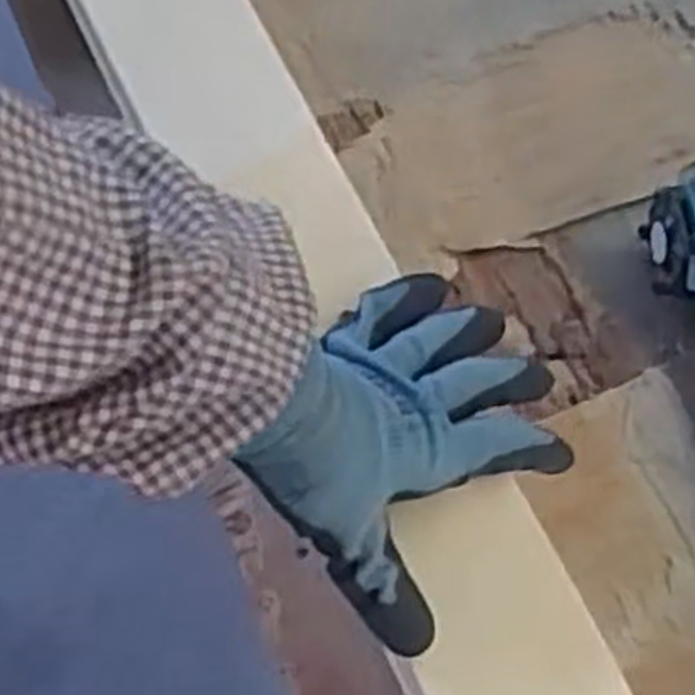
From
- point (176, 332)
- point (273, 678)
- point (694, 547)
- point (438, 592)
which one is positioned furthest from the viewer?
point (273, 678)

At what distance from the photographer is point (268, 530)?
0.531 metres

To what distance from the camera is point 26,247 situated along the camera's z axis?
0.294 m

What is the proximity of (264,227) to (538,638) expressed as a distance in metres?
0.185

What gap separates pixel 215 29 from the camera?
57.9 centimetres

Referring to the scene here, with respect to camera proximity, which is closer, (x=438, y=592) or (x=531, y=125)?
(x=438, y=592)

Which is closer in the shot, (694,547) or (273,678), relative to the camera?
(694,547)

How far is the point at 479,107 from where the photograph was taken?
0.632 m

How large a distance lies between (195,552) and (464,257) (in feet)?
2.101

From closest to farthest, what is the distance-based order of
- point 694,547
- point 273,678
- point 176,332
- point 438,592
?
point 176,332 → point 438,592 → point 694,547 → point 273,678

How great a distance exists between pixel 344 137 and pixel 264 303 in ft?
0.942

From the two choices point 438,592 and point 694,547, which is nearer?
point 438,592

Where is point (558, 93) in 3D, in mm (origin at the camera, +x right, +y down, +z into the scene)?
(114, -135, 634)

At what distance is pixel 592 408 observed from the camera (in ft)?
1.794

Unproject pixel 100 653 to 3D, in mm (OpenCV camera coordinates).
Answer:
(-236, 295, 1132)

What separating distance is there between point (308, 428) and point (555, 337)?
8.63 inches

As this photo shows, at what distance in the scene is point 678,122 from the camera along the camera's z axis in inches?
24.39

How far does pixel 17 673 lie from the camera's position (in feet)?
3.702

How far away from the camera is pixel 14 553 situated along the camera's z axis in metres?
1.164

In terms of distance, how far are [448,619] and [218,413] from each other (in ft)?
0.474

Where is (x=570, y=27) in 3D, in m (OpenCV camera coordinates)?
(0.124, -0.176, 0.656)

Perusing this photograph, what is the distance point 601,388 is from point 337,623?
17.1 cm

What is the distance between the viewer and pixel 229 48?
57.3cm
